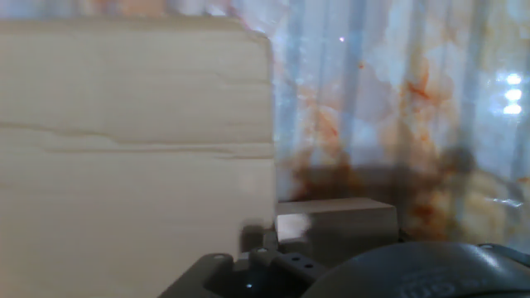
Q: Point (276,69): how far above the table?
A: Measured up from the table, point (276,69) is at 0.0 cm.
